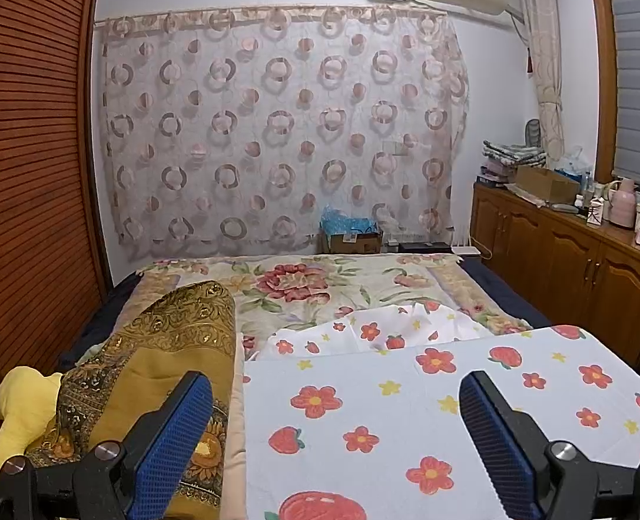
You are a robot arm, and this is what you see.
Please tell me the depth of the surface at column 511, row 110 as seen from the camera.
6.8 ft
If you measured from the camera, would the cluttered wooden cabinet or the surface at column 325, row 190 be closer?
the cluttered wooden cabinet
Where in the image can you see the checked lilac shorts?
not in this picture
